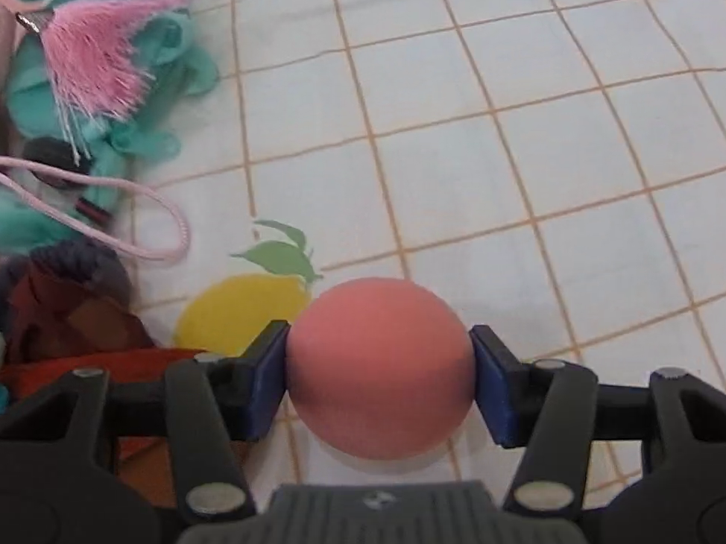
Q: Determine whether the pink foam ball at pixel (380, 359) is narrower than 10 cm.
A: yes
